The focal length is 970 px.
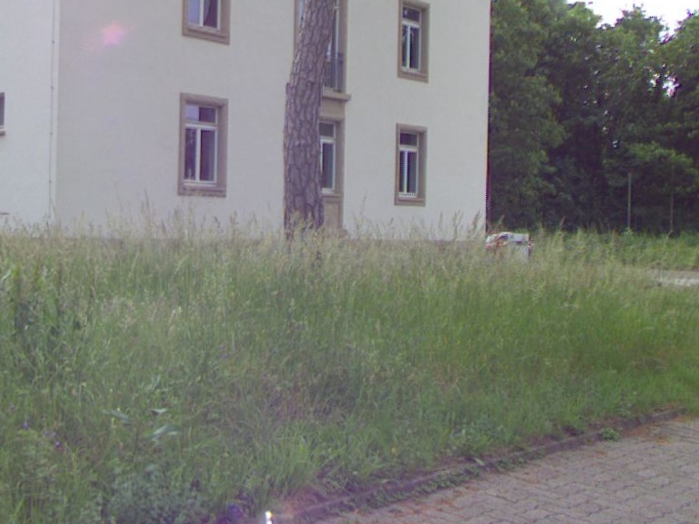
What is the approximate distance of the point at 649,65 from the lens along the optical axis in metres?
71.1

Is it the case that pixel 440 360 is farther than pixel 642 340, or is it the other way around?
pixel 642 340

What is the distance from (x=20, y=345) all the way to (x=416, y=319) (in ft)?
11.1

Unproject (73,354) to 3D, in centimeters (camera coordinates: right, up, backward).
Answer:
(-146, -49, -502)

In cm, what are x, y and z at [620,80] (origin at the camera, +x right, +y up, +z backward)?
(1791, 1200, -7118)

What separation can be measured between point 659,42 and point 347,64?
48789 mm

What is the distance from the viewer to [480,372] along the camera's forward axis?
24.9 ft

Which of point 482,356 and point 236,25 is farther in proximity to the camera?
point 236,25

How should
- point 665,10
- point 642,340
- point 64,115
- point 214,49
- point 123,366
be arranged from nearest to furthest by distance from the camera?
point 123,366, point 642,340, point 64,115, point 214,49, point 665,10

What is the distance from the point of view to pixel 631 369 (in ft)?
27.9

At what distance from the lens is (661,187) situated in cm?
7274

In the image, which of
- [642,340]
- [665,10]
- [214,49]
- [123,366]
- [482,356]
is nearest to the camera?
[123,366]

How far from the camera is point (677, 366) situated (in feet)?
29.4

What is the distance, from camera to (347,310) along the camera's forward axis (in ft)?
24.3

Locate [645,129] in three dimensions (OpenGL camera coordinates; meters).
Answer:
(19.31, 8.67, -70.58)

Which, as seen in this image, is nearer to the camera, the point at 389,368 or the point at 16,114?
the point at 389,368

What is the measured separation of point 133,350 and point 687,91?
71.9m

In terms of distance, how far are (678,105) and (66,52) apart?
62.6m

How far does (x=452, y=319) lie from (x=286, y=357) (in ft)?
7.15

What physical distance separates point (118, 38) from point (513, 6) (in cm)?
4120

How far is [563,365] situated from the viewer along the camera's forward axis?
803 cm

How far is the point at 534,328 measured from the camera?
7.80 metres

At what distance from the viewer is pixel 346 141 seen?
26.3 metres
